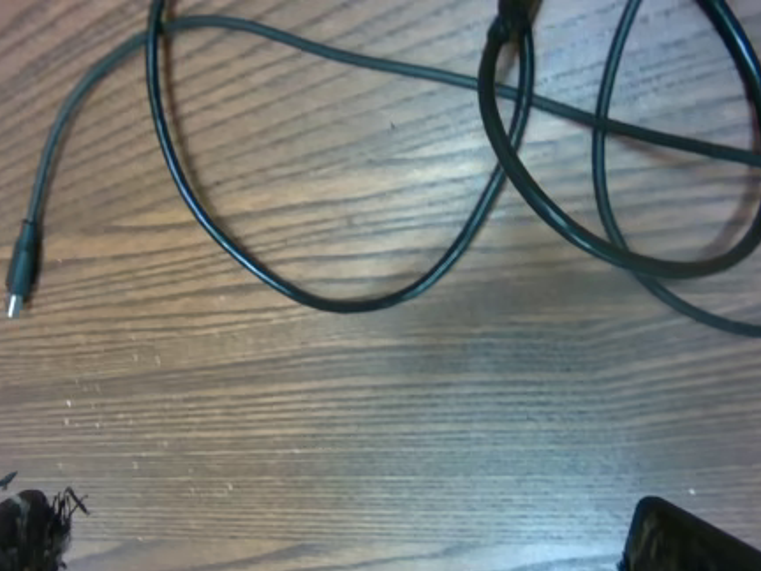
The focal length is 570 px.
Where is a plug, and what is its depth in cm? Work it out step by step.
Pixel: (27, 247)
Opposite edges: (11, 318), (35, 222)
Size in the image = √((35 − 11)² + (318 − 222)²) = 99 px
Real size ≈ 5.0 cm
Distance from the camera = focal length × real size ÷ size in the image = 570 × 5.0 ÷ 99 = 28.8 cm
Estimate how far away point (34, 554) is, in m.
0.09
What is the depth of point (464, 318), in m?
0.22
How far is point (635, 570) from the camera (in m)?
0.09
